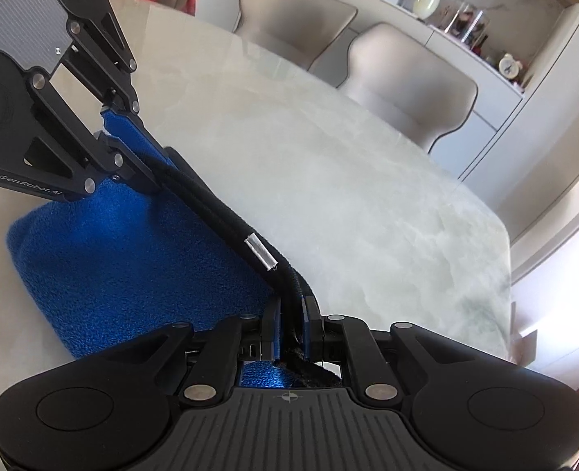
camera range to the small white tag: 0.145 m
